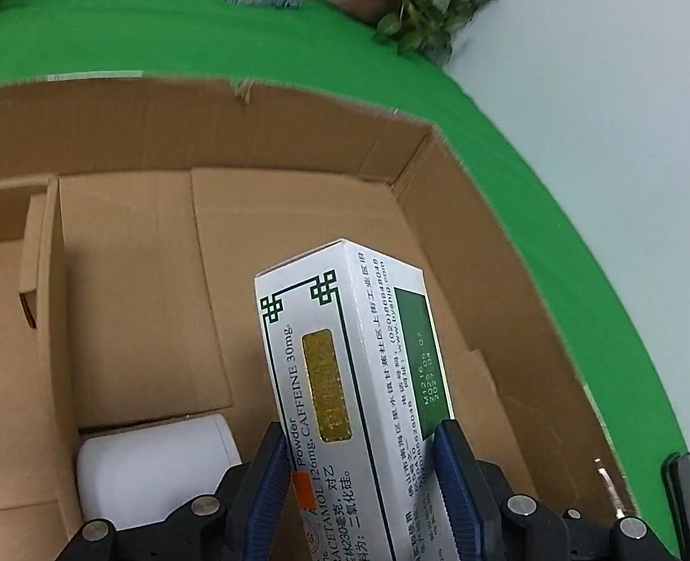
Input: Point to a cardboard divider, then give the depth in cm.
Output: x=42, y=257, 11.3 centimetres
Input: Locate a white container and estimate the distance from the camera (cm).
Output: x=156, y=472, 10.4 centimetres
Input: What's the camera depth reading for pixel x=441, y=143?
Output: 28.1 centimetres
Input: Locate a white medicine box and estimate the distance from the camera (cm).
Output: x=358, y=396, 9.8 centimetres
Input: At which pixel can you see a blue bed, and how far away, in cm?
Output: I can't find the blue bed in this picture.
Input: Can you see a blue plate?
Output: no
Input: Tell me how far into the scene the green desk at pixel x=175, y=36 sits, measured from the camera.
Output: 38.9 centimetres
